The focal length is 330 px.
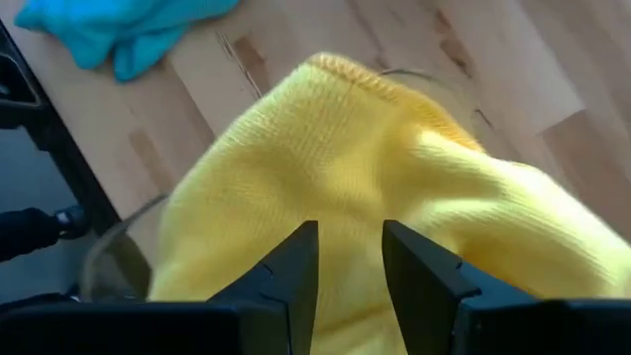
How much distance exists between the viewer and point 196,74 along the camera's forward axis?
0.774ft

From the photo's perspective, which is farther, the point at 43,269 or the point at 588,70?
the point at 43,269

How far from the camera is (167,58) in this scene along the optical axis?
0.780 ft

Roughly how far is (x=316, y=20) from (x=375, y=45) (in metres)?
0.04

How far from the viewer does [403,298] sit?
0.281ft

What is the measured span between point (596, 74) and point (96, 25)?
0.33 metres

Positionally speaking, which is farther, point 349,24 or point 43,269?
point 43,269

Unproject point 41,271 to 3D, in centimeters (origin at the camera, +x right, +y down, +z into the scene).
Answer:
(-87.5, 30.2, 105.7)

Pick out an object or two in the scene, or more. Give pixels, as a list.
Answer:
- clear basket (115, 243)

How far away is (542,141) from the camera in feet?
0.69

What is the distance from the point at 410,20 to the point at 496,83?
7.0 centimetres

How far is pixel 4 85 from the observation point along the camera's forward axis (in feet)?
0.72

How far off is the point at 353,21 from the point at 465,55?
0.08 metres

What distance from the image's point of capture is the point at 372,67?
22.2 cm

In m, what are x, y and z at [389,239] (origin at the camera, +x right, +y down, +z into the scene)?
(0.022, 0.018, 0.096)

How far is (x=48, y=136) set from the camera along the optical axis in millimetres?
248

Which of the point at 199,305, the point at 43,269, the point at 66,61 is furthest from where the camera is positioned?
the point at 43,269

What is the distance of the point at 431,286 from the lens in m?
0.07
